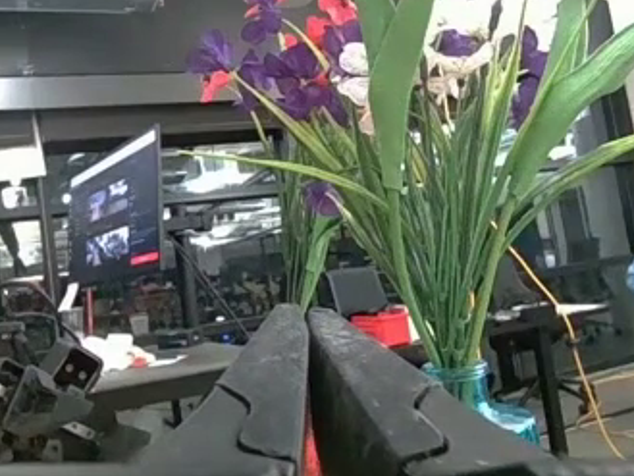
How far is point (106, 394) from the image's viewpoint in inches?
45.91

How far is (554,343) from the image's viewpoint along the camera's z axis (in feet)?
11.29

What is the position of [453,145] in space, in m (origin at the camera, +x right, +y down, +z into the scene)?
(0.063, -0.043, 0.299)

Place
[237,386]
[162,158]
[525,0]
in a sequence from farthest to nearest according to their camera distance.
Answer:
1. [162,158]
2. [525,0]
3. [237,386]

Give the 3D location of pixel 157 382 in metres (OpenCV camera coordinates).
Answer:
(-0.317, 0.285, 1.213)

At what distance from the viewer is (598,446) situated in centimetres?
338.3

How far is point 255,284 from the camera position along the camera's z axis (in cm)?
412.2

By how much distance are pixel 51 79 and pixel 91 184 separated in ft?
7.88

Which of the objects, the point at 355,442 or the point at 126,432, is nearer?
the point at 355,442

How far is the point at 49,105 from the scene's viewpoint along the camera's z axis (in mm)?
3568

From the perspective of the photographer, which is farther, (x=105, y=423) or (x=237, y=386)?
(x=105, y=423)

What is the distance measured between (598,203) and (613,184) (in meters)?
0.24

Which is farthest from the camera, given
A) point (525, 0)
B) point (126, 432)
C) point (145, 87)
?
point (145, 87)

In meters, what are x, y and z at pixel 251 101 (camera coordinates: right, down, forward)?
(-0.039, -0.079, 0.358)

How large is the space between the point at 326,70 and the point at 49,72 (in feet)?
12.32

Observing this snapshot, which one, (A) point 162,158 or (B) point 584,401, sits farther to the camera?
(B) point 584,401

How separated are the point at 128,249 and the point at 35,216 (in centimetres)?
253.8

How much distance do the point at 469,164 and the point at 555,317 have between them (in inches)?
117.61

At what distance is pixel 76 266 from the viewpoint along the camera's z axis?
64.42 inches

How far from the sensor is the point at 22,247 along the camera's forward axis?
11.649 ft

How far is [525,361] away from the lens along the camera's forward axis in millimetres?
3524

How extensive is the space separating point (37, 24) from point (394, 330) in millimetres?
2787

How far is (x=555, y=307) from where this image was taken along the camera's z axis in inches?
120.79
